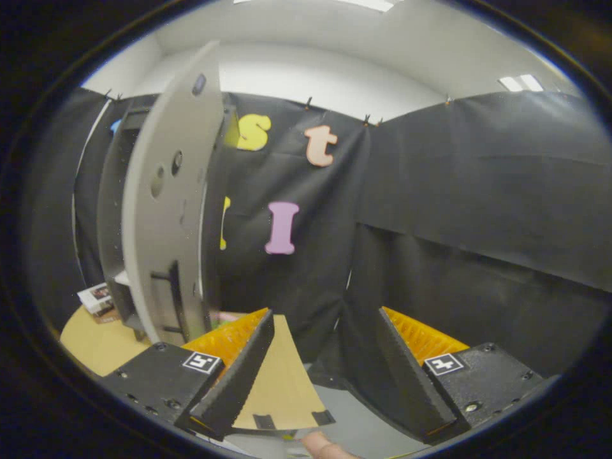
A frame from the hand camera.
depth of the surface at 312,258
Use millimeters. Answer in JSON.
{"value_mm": 1231}

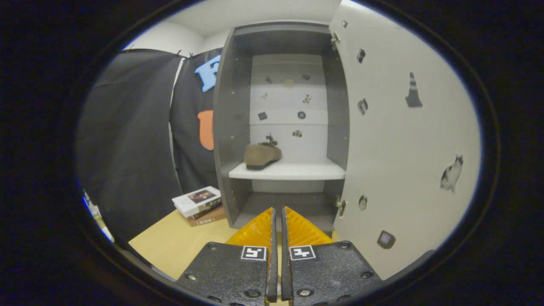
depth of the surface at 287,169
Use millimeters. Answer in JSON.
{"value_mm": 410}

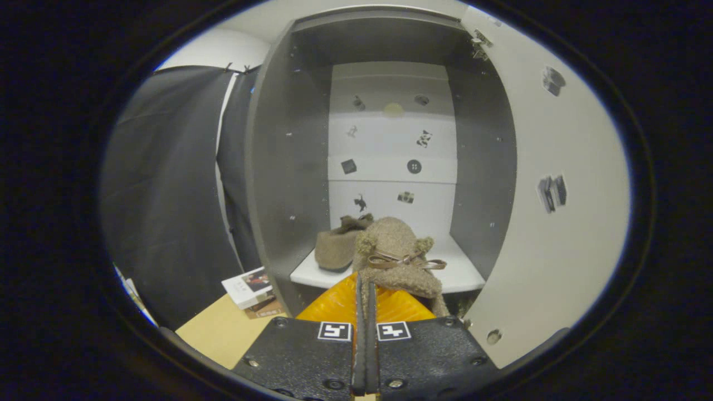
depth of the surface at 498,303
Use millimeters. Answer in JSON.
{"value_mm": 155}

